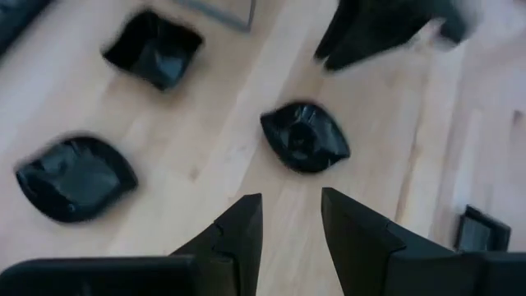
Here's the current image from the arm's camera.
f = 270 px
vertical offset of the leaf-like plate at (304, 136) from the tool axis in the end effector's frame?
The gripper should go 0.032 m down.

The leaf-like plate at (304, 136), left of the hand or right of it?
For the leaf-like plate, it's right.

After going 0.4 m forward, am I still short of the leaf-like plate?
No.

